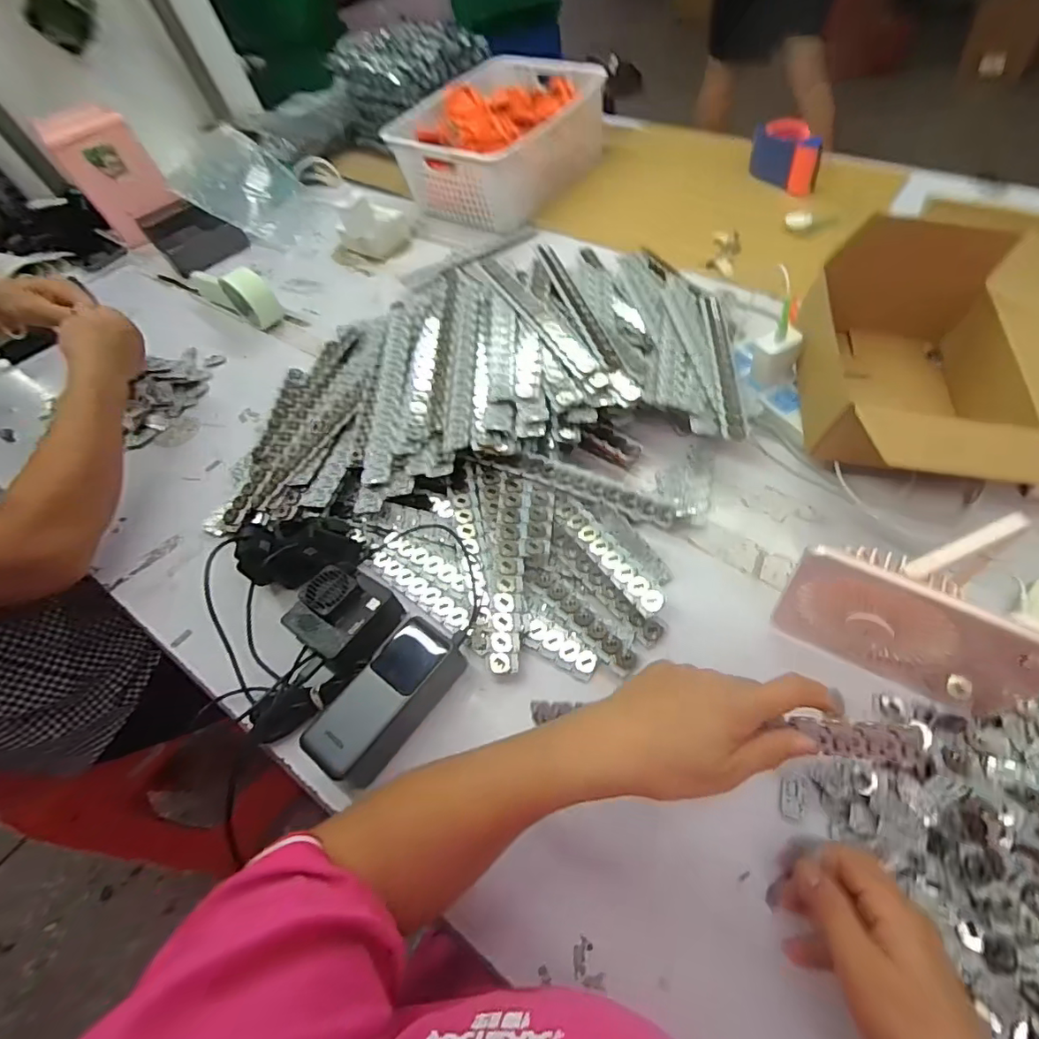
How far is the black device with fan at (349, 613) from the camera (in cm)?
47.7
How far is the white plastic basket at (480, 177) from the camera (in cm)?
95.2
